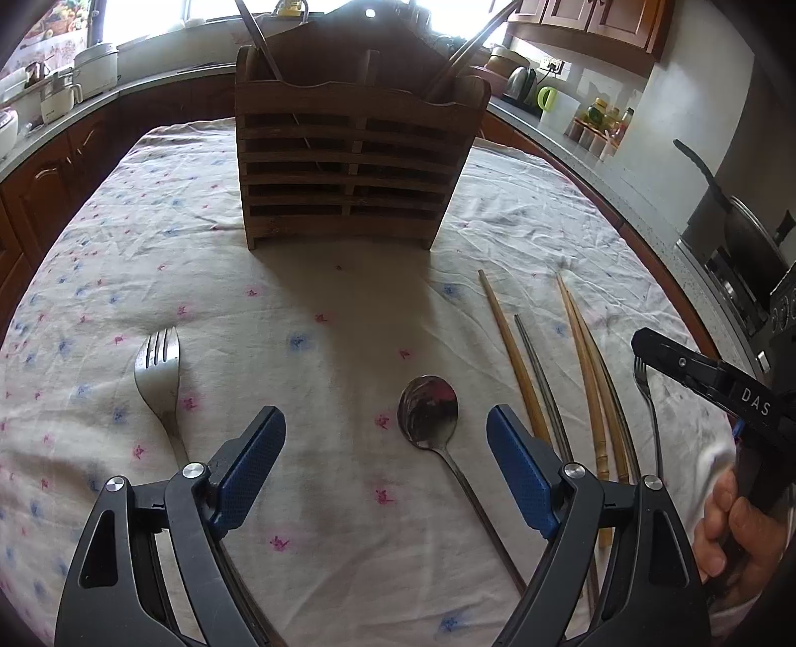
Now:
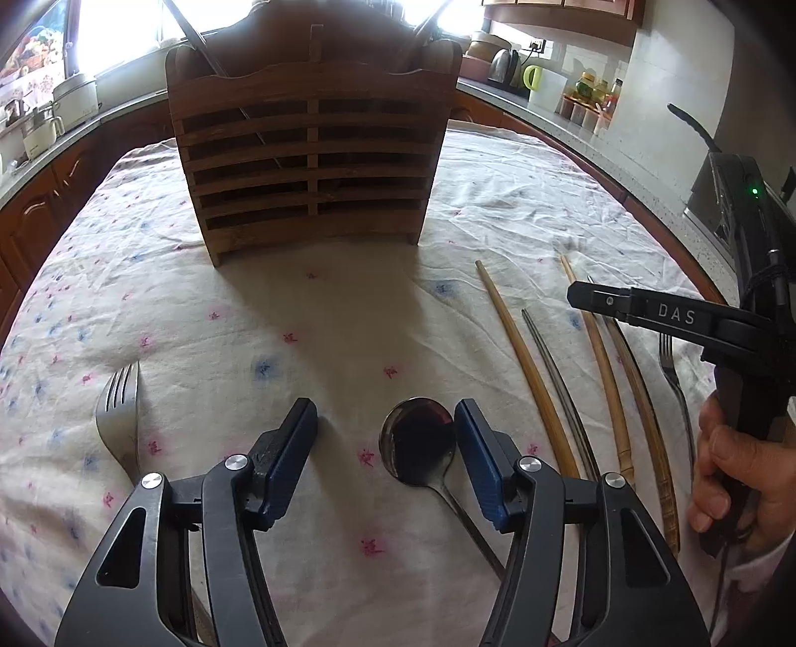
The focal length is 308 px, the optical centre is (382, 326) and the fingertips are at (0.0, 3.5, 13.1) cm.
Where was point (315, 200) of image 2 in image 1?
[349, 202]
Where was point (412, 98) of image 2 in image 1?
[444, 127]
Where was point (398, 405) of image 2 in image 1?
[413, 381]
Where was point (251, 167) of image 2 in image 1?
[298, 166]
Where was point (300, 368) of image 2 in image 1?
[329, 343]
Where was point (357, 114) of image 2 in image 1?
[395, 134]
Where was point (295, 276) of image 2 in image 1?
[324, 266]
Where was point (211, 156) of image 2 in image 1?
[264, 151]
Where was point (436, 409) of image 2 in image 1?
[443, 387]
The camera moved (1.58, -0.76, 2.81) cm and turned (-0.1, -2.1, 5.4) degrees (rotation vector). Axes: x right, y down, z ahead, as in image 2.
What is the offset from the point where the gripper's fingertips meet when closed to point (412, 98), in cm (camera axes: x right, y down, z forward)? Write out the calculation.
Match in image 1: (444, 127)
Lens distortion: too large to triangulate
Estimated depth ~ 12.5 cm
Right of the camera ~ 1.5 cm
Down from the camera ~ -11.6 cm
Offset = (right, down, depth) - fingertips = (1.5, -11.6, 12.5) - (0.0, 3.5, 13.1) = (1.5, -15.1, -0.6) cm
Between the fingers? no
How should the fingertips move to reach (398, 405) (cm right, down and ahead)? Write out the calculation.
Match in image 1: (413, 381)
Lens distortion: small
With the camera's turn undone = (413, 381) rotated by (0.1, 2.1, -5.4) degrees = (429, 377)
Shift in x = 429 - 398 = 31 px
Pixels from centre = 429 - 382 = 47 px
Depth = (focal length * move right - pixels from centre * move ahead) / shift = (308 * 1.58 - 47 * 2.81) / 31 = (486.64 - 132.07) / 31 = 354.57 / 31 = 11.4 cm
Right of the camera = (x - centre x) * depth / focal length = (398 - 382) * 11.4 / 308 = 0.6 cm
Down from the camera = (y - centre y) * depth / focal length = (405 - 326) * 11.4 / 308 = 2.9 cm
Offset = (right, down, depth) - fingertips = (0.6, 2.9, 11.4) - (0.0, 3.5, 13.1) = (0.6, -0.6, -1.7) cm
Between the fingers? yes
